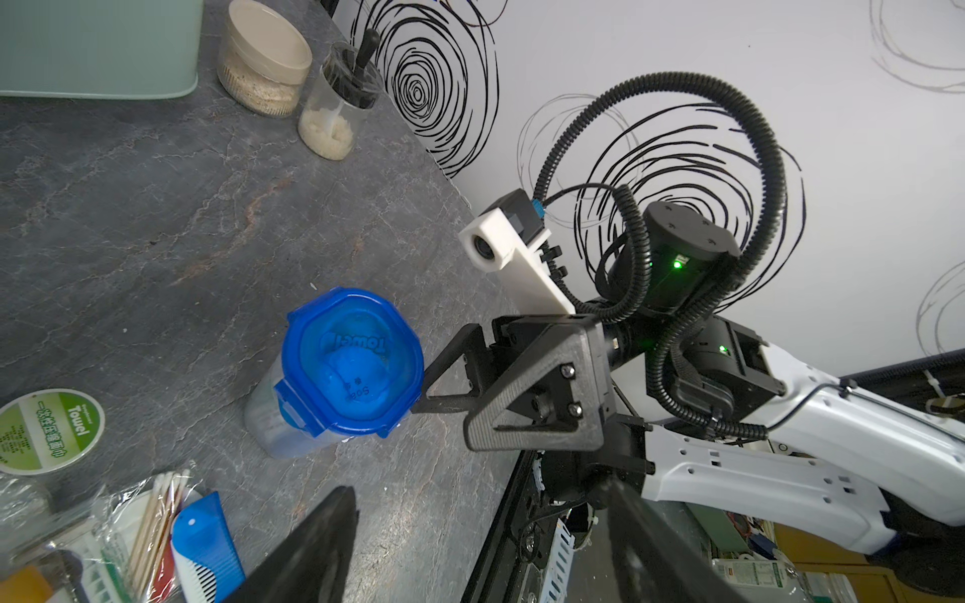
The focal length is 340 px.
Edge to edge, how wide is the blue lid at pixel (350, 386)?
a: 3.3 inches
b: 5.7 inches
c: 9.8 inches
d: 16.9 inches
a
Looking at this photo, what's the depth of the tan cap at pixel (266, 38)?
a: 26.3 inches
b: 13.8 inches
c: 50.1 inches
b
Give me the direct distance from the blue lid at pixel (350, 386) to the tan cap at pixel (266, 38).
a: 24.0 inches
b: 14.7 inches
b
